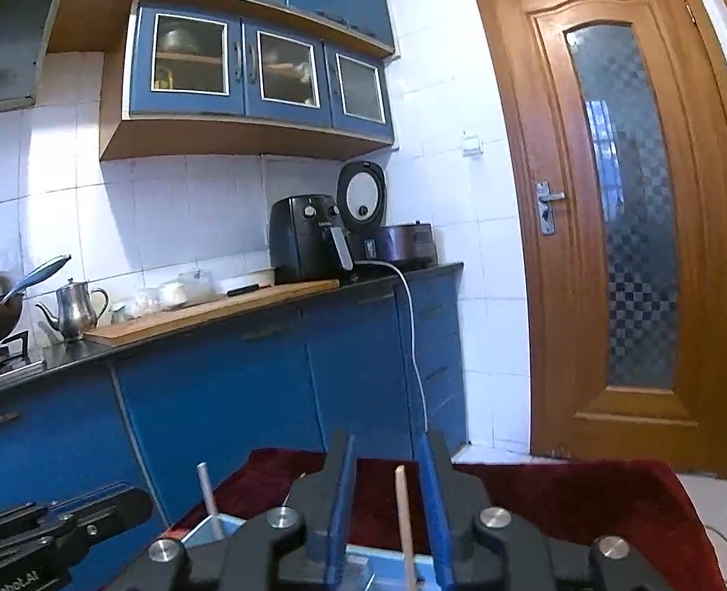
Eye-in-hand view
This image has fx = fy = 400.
Work out how far pixel (x=201, y=159) is from the camera's viewpoint. Use m. Digits only.
1.26
Compute the depth of pixel (x=350, y=36) in camera coordinates. Use m. Digits only.
1.30
Determine the distance from pixel (x=350, y=36) to pixel (x=209, y=279). Use m. Digits only.
1.05
